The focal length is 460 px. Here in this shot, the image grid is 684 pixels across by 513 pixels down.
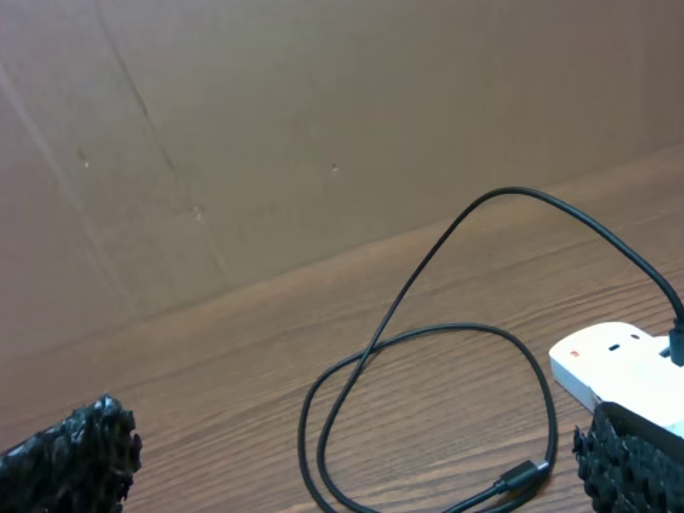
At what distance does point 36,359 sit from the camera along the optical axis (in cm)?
67.4

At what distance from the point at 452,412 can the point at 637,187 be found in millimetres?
388

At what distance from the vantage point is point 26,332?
68.0 cm

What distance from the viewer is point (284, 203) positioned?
0.619 metres

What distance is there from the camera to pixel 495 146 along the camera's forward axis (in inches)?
23.46

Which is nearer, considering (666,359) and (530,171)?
(666,359)

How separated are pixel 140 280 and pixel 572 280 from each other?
54.7cm

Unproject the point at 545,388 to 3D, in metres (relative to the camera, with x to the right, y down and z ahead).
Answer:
(0.143, 0.093, 0.317)

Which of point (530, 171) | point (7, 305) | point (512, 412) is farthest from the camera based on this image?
point (7, 305)

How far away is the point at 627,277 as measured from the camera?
0.394 metres

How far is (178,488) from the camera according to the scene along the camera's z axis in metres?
0.358

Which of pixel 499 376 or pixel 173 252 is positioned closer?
pixel 499 376

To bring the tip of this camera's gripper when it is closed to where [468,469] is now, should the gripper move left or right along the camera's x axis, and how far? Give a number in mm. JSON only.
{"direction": "right", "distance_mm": 75}

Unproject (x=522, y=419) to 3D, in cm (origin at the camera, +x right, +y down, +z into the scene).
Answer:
(12.1, 11.0, 30.4)

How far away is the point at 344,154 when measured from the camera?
596 millimetres

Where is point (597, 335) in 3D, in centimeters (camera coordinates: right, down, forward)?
(17.8, 5.5, 31.1)

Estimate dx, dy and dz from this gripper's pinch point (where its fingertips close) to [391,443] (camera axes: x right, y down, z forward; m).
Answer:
(0.030, 0.098, 0.230)

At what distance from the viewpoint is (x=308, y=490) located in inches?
12.41

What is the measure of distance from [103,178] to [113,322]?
21.0 cm

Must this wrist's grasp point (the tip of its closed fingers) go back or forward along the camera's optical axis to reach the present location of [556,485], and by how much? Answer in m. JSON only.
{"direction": "forward", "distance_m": 0.162}

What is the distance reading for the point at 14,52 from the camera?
0.544m

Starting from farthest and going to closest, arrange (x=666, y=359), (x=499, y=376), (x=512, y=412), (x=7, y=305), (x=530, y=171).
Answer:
(x=7, y=305)
(x=530, y=171)
(x=499, y=376)
(x=512, y=412)
(x=666, y=359)

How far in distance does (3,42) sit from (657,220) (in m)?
0.743

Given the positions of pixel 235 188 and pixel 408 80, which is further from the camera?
pixel 235 188

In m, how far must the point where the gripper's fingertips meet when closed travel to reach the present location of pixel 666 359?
0.220

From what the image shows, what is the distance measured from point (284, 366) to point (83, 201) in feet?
1.203

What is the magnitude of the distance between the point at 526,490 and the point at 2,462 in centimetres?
26.7
